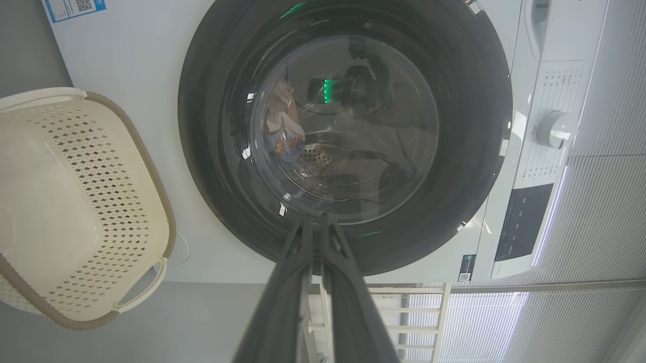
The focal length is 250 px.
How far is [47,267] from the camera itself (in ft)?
1.16

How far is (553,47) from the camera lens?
375 millimetres

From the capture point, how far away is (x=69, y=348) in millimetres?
410

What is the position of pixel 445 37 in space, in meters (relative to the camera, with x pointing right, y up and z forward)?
(0.163, 0.209, 0.322)

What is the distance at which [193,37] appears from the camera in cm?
37.0

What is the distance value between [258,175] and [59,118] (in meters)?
0.33

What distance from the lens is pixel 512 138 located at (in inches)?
16.60

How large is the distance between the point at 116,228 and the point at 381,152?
509 millimetres

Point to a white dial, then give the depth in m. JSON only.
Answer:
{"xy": [555, 130], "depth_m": 0.418}

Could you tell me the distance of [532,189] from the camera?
0.47 meters

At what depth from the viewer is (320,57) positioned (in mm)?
393

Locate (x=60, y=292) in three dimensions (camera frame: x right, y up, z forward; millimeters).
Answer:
(-366, -139, 325)

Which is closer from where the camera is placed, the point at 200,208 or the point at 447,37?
the point at 447,37

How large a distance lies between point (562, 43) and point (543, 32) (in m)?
0.05

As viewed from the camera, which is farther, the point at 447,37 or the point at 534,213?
the point at 534,213

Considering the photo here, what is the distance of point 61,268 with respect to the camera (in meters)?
0.36

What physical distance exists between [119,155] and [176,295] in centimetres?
46.9
